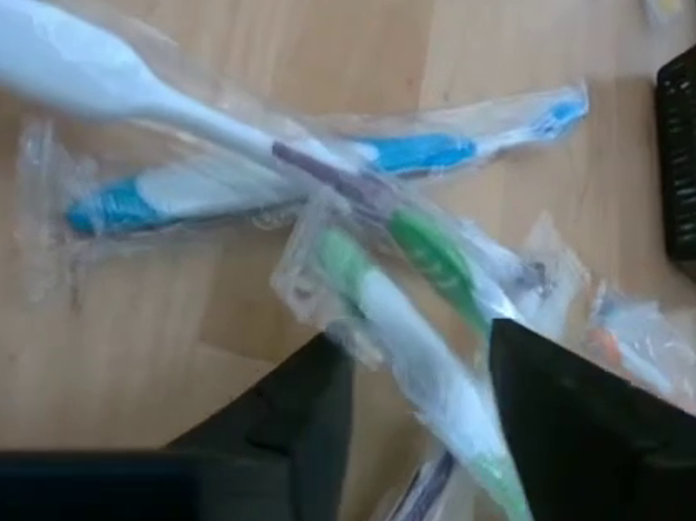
(1) What's the camera depth reading for pixel (180, 163)? I need it in inches. Roughly is fine. Spell it out.
Solution: Four inches.
(2) Let me know the depth of the green-and-white toothbrush at pixel (391, 302). I need it in inches. Roughly is fine. Spell it out.
Solution: Four inches.
(3) how far between pixel (394, 332) and pixel (132, 254)
I need it in inches. Roughly is fine. Spell it out.
Solution: Two inches.
(4) If I drew a straight line from pixel (128, 107) to pixel (357, 321), how long would it be? I need it in inches. Roughly is fine. Spell it out.
Solution: Two inches.
(5) Depth to pixel (394, 332), please. I need it in inches. Roughly is fine. Spell it out.
Solution: Four inches.
(6) Estimate the real-world distance between the green-and-white toothbrush at pixel (391, 302) and pixel (439, 198). I need it in inches. Roughly is fine. Spell it out.
Solution: Three inches.
(7) How far from pixel (180, 163) is pixel (555, 437)? I need it in inches. Roughly is fine. Spell it out.
Solution: Three inches.
